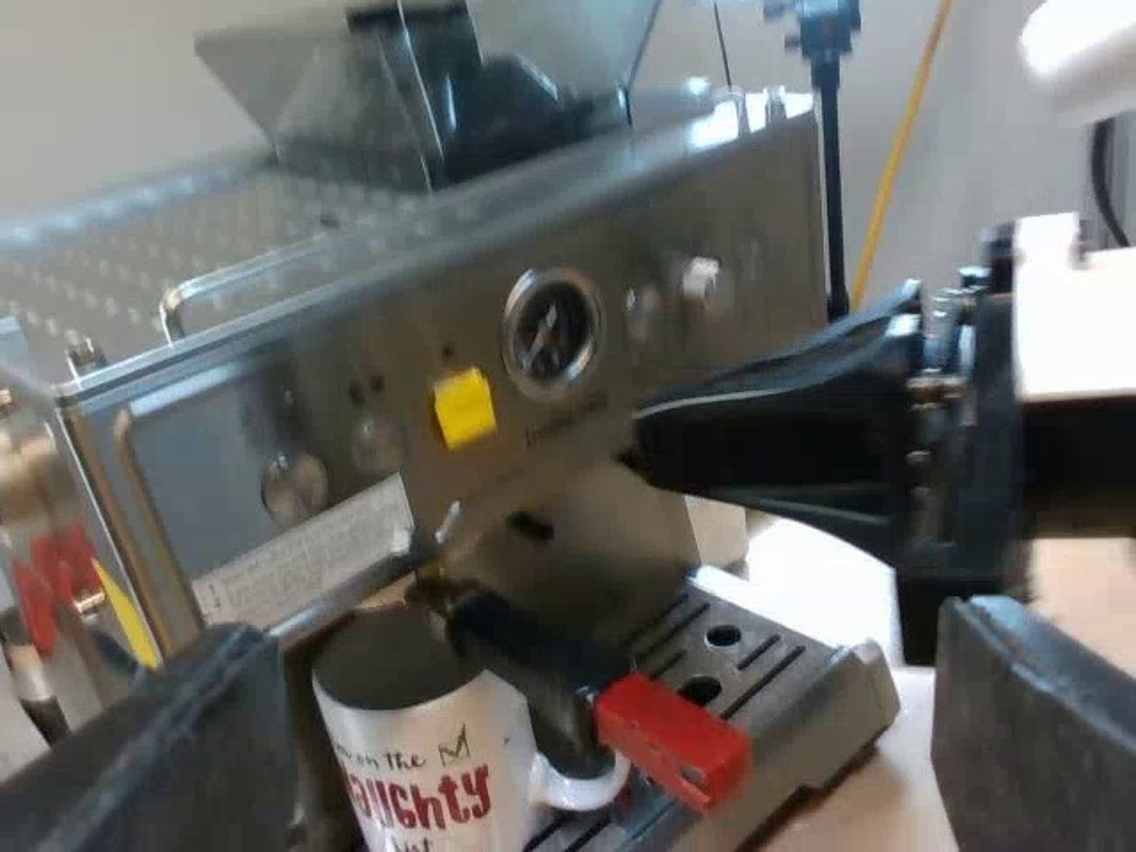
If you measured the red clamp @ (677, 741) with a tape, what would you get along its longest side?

~4.8cm

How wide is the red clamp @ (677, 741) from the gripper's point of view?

~2.4cm

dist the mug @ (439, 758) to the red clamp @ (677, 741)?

~14.0cm

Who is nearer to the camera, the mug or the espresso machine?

The espresso machine

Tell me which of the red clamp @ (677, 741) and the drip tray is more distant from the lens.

The drip tray

